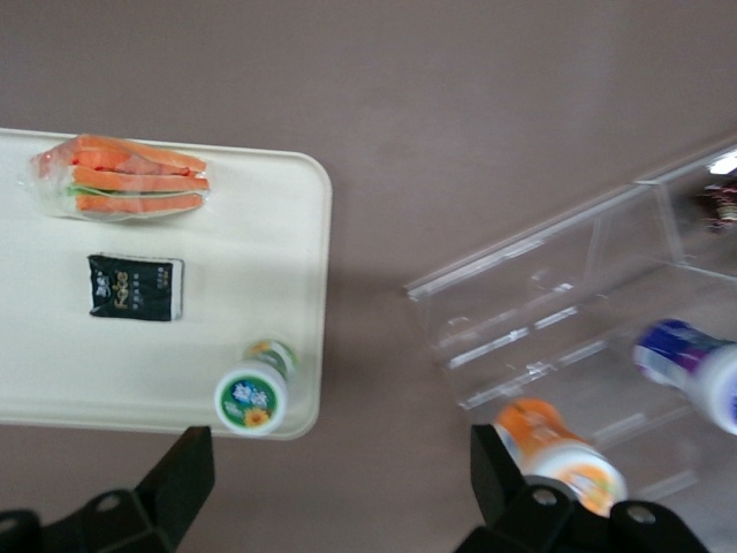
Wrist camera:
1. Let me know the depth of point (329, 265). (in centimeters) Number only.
41.3
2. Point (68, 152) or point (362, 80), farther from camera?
point (362, 80)
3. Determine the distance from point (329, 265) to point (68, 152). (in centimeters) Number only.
21.9
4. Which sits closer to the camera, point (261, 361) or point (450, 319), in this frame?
point (261, 361)
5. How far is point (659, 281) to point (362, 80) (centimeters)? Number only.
33.6
